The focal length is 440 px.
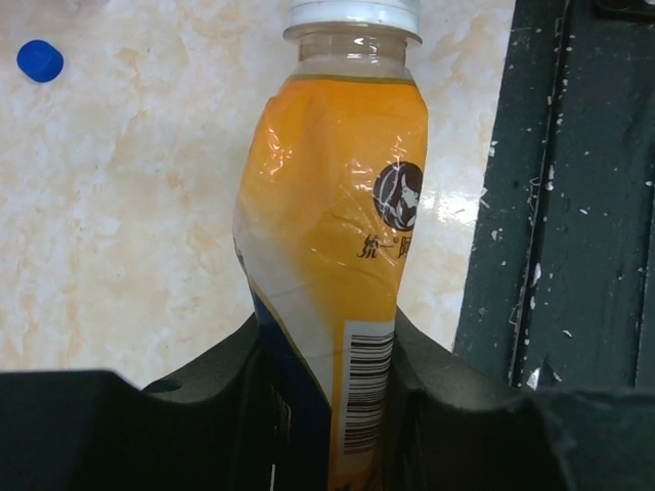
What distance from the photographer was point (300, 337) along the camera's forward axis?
88 mm

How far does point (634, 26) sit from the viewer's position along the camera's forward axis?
0.298 m

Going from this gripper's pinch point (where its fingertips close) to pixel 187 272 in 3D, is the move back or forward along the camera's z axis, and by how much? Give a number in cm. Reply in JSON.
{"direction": "forward", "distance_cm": 14.8}

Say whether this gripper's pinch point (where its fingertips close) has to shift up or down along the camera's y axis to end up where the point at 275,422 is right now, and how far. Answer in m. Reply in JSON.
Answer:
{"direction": "down", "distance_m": 0.023}

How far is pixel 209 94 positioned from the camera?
0.324 meters

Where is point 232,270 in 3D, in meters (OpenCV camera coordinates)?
(-0.063, 0.017, 0.294)

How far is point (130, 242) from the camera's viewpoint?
305mm

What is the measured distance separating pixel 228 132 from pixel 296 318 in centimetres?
25.6

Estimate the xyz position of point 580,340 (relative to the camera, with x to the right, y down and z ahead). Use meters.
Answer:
(0.151, 0.056, 0.261)

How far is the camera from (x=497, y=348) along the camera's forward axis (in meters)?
0.271

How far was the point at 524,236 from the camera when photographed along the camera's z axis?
285 mm

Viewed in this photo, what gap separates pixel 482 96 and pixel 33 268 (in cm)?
33.4

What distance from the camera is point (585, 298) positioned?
26.5 cm

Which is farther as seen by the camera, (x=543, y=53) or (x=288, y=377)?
(x=543, y=53)

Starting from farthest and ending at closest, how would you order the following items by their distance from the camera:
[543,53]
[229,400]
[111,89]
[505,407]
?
1. [111,89]
2. [543,53]
3. [229,400]
4. [505,407]

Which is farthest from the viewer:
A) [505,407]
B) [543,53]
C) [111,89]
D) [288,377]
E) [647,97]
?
[111,89]

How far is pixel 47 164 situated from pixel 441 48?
29.9 cm

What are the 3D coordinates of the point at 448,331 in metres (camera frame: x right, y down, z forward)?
(0.075, 0.053, 0.272)

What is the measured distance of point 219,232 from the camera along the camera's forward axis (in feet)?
0.986

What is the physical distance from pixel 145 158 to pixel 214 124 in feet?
0.181

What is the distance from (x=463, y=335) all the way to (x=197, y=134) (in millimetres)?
228

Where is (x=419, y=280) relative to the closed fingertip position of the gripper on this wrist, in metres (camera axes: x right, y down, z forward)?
(0.057, 0.003, 0.130)

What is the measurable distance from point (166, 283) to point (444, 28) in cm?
26.5

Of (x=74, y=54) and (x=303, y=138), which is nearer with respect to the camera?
(x=303, y=138)

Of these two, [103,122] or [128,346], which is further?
[103,122]

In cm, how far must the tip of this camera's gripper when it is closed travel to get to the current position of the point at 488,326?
16.3

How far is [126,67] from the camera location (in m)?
0.337
